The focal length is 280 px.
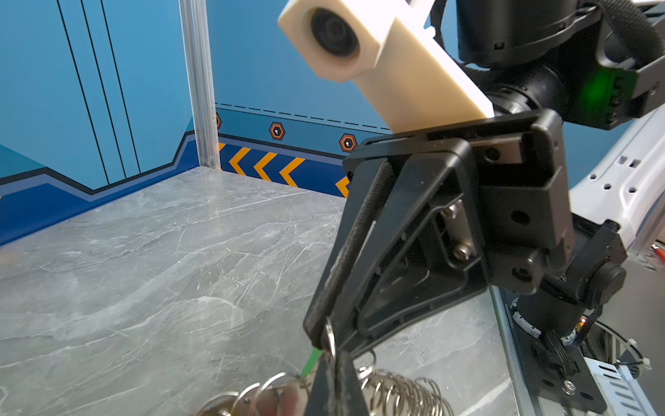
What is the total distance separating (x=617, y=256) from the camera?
282 millimetres

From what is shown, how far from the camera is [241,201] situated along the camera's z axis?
24.09 inches

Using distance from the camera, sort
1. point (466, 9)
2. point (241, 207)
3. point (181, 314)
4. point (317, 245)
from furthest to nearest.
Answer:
1. point (241, 207)
2. point (317, 245)
3. point (181, 314)
4. point (466, 9)

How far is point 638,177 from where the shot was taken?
10.83 inches

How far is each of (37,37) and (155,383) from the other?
53.9 cm

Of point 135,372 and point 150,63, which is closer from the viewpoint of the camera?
point 135,372

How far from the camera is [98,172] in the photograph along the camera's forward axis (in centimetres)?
57.5

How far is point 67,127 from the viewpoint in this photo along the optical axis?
51.1 cm

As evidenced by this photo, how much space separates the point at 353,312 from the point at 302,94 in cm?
65.8

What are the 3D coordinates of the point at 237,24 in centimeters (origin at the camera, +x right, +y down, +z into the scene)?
(-22.8, -41.1, 67.5)

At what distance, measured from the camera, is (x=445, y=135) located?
12.6 centimetres

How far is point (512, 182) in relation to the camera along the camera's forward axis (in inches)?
4.46

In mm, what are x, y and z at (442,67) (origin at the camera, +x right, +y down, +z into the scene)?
(43, -52, 110)

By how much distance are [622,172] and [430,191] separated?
320 millimetres

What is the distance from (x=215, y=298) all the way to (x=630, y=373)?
0.50 m

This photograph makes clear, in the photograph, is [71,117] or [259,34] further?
[259,34]

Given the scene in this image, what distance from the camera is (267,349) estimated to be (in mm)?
311

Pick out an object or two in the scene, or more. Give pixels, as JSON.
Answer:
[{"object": "green tag", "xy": [311, 363]}]
